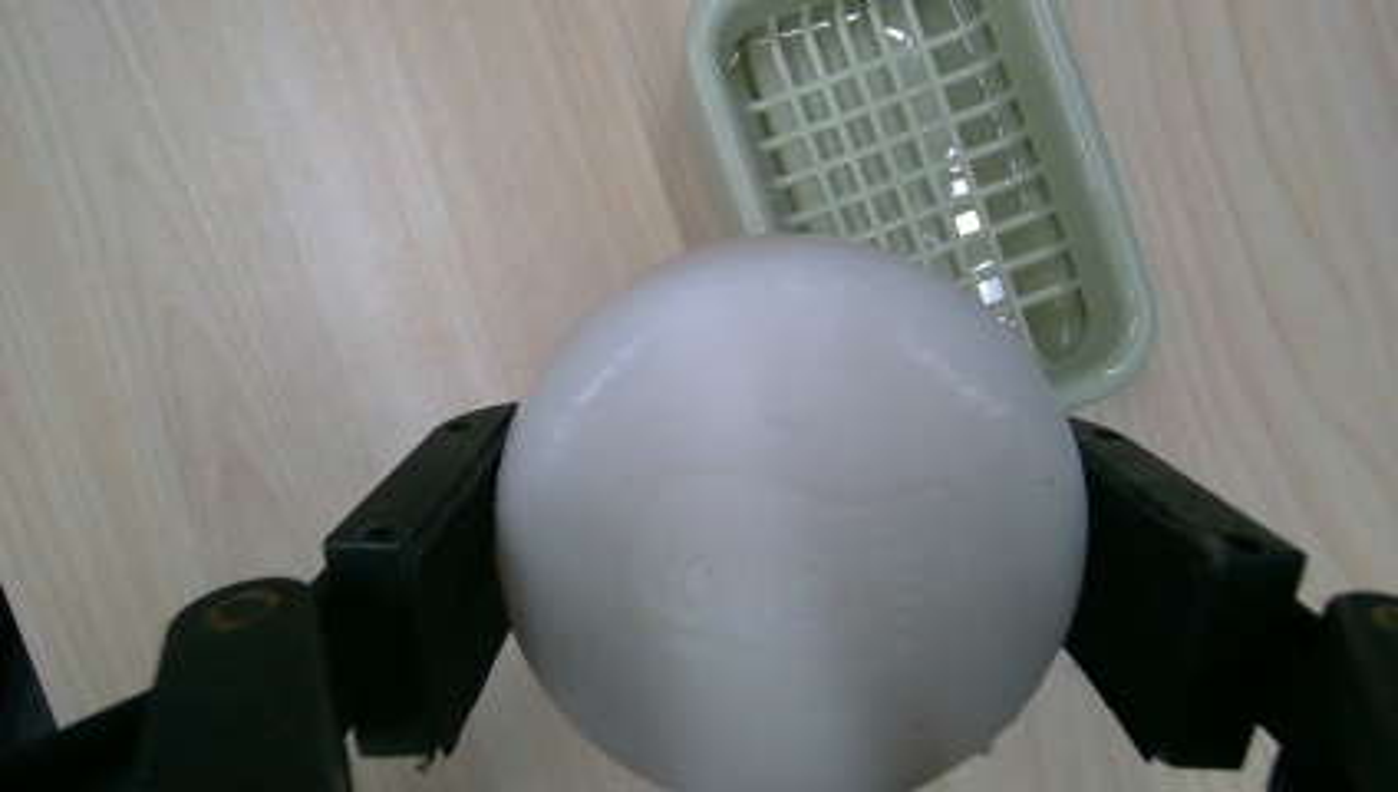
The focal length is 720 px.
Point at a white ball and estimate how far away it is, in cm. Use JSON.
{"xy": [792, 503], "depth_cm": 6.7}
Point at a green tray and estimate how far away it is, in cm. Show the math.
Pixel: (891, 120)
Opposite edges: (723, 204), (1122, 204)
Size in pixels = 1122 - 723 = 399 px
Real size ≈ 9.2 cm
Distance from the camera = focal length * real size / size in pixels = 720 * 9.2 / 399 = 16.6 cm
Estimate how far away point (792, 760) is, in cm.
7.0
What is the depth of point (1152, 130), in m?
0.195
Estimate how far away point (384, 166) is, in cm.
19.3
